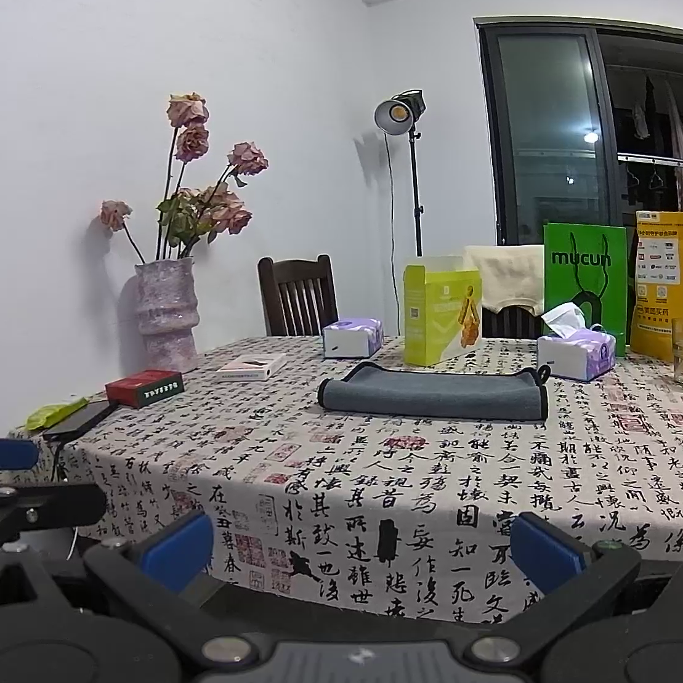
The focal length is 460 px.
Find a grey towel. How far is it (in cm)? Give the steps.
Pixel: (370, 389)
Edges: (319, 388), (546, 394)
Apparent size = √((546 - 319)² + (394 - 388)²) = 227 px
Real size ≈ 28.8 cm
Distance from the camera = focal length · real size / apparent size = 460 · 28.8 / 227 = 58.4 cm
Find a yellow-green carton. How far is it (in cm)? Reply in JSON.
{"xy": [442, 292], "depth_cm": 80.6}
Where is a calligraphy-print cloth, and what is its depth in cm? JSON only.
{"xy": [384, 515], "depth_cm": 37.5}
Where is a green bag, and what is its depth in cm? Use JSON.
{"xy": [586, 262], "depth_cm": 80.3}
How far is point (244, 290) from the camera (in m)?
1.278
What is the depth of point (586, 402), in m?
0.576
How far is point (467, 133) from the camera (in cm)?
200.3
